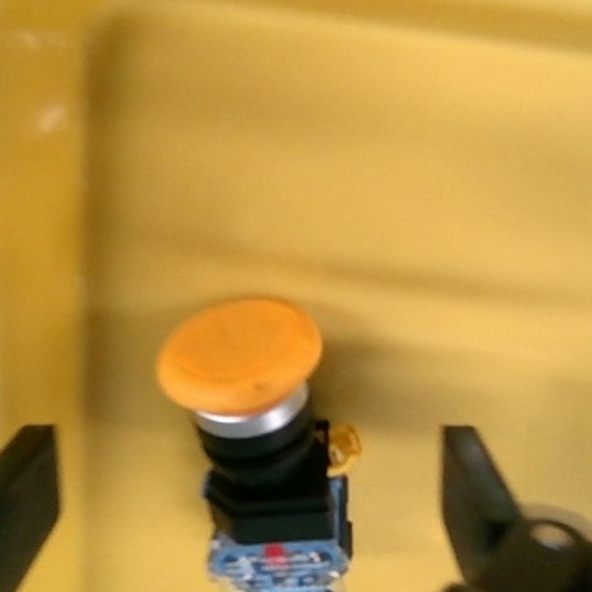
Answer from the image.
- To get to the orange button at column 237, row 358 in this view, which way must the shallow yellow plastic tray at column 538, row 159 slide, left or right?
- left
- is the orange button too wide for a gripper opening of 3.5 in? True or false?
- false
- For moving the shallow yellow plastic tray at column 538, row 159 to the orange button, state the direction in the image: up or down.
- down
